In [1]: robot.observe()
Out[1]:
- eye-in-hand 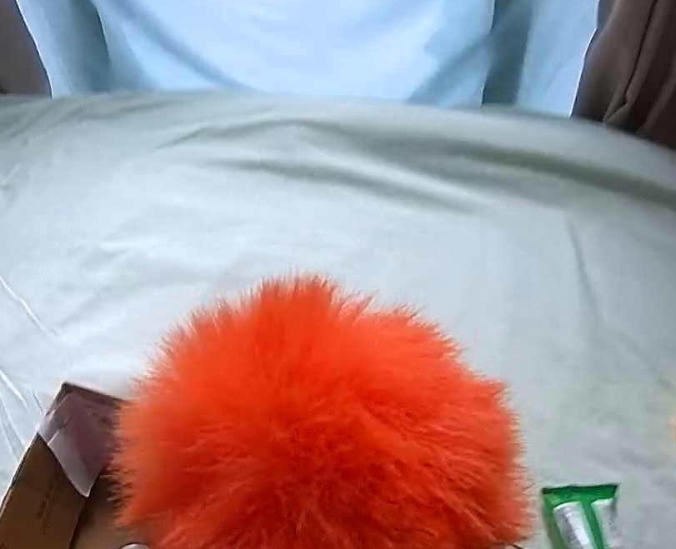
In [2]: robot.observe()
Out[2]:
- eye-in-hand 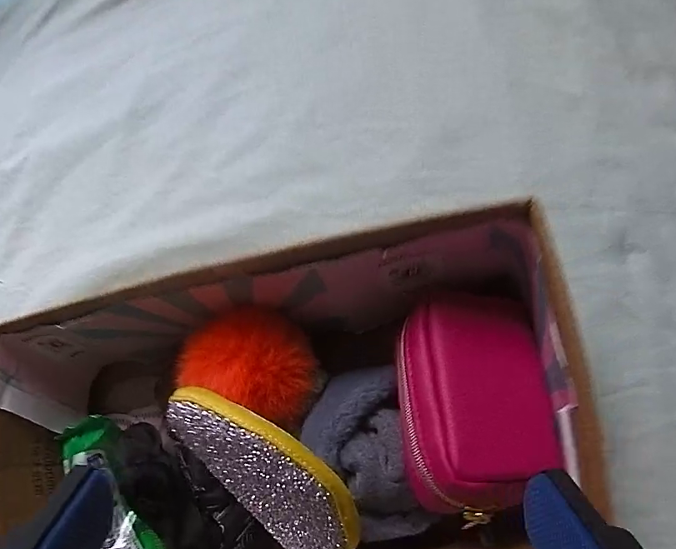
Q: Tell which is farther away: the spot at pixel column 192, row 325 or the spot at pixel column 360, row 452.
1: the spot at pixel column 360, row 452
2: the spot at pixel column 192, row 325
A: 2: the spot at pixel column 192, row 325
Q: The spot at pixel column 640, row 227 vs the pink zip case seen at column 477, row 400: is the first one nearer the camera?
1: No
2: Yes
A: 1: No
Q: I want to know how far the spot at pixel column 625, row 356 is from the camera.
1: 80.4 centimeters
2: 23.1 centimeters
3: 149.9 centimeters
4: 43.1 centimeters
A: 2: 23.1 centimeters
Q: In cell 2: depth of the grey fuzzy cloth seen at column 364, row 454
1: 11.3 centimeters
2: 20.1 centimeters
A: 2: 20.1 centimeters
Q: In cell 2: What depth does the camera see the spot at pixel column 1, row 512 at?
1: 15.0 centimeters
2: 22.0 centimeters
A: 2: 22.0 centimeters
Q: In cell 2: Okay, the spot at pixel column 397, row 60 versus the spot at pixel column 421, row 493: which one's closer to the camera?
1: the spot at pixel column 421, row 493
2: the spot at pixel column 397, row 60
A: 1: the spot at pixel column 421, row 493
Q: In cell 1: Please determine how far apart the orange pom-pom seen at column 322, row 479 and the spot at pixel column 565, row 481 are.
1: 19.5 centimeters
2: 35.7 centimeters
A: 2: 35.7 centimeters
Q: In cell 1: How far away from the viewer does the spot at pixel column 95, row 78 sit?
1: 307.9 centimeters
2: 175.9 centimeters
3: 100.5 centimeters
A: 3: 100.5 centimeters
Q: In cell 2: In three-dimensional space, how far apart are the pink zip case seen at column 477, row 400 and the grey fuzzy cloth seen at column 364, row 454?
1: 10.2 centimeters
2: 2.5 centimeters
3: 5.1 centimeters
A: 3: 5.1 centimeters
